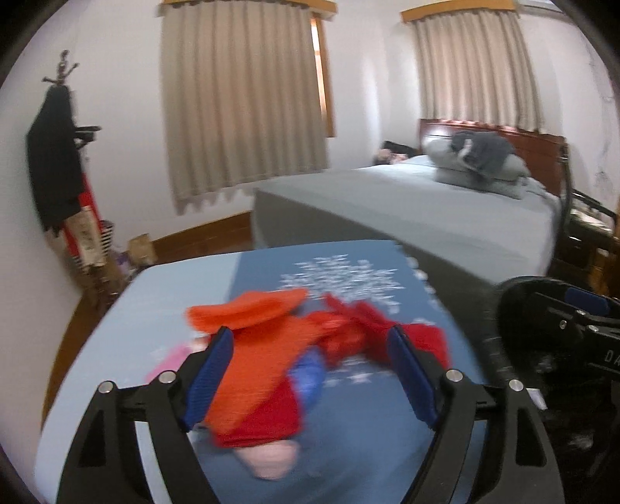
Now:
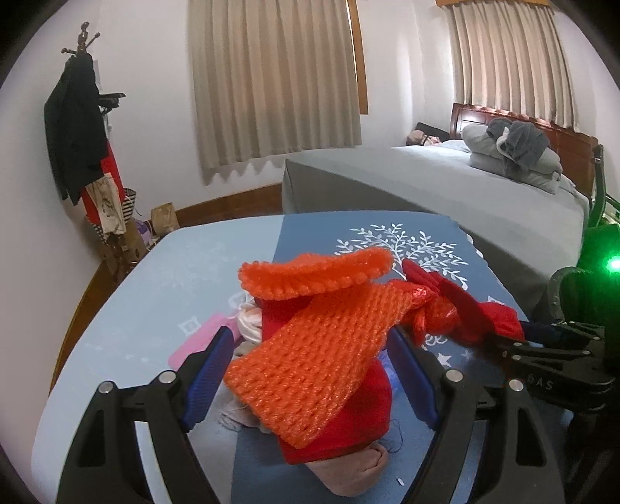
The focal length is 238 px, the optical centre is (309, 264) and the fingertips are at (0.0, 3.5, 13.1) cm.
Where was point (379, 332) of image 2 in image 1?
[289, 356]
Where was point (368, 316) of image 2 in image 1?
[282, 344]
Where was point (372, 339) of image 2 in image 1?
[284, 361]
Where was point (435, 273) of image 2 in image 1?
[362, 301]
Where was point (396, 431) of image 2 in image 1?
[311, 432]
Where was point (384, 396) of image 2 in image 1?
[291, 403]
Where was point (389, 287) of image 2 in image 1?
[304, 319]
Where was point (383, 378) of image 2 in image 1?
[291, 390]
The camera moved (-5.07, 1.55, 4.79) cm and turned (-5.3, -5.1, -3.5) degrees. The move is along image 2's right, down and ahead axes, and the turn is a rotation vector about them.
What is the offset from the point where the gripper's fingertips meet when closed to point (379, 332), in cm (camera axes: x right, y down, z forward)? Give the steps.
Same point in image 1: (289, 356)
Lens distortion: too large to triangulate
Depth by eye ≈ 13.8 cm
Right of the camera ≈ 4.3 cm
Down from the camera ≈ 4.2 cm
From the fingertips = (right, down, depth) − fingertips = (4.3, 4.2, 13.8) − (0.0, 3.5, 13.1) = (4.3, 0.7, 0.7) cm
Between the fingers? maybe
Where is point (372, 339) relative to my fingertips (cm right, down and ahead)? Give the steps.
Same point in image 1: (284, 361)
Lens distortion: too large to triangulate
Depth by eye ≈ 13.4 cm
Right of the camera ≈ 3.8 cm
Down from the camera ≈ 4.5 cm
From the fingertips = (right, down, depth) − fingertips = (3.8, 4.5, 13.4) − (0.0, 3.5, 13.1) = (3.8, 1.0, 0.3) cm
Between the fingers? maybe
